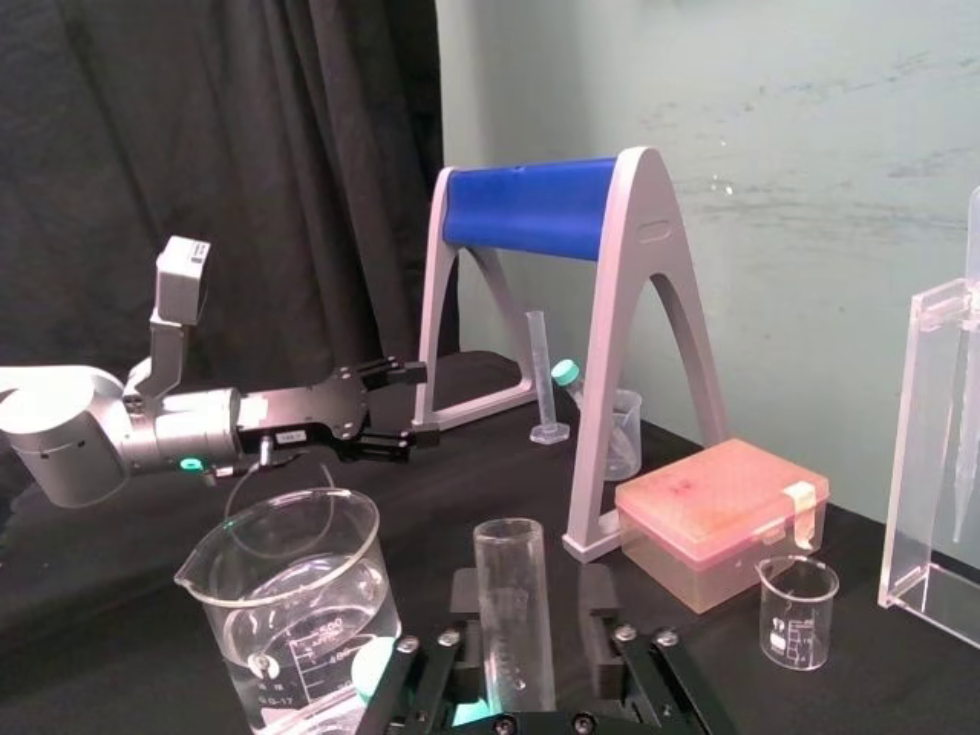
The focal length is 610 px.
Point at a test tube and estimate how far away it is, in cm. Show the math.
Position in the image: (548, 432)
Edge pixels: (545, 330), (550, 442)
Span in pixels = √((550 − 545)² + (442 − 330)²) = 112 px
Real span ≈ 11.4 cm
Depth = focal length × real span / span in pixels = 610 × 11.4 / 112 = 62.1 cm
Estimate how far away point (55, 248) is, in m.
1.11
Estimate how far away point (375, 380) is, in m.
0.50
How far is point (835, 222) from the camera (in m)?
0.66
